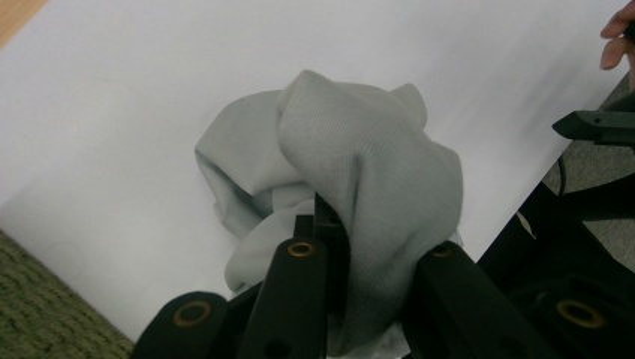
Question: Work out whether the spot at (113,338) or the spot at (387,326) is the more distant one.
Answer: spot at (113,338)

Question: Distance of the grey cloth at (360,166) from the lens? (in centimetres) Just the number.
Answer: 7.6

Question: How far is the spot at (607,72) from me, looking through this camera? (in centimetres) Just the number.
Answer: 33.6

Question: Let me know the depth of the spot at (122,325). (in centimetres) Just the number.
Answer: 30.8

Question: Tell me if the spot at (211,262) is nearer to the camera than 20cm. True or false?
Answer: False

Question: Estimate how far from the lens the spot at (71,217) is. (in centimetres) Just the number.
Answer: 31.0

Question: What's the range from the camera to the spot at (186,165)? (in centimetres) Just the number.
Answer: 31.7

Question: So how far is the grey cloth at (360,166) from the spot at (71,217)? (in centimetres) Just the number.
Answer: 34.3

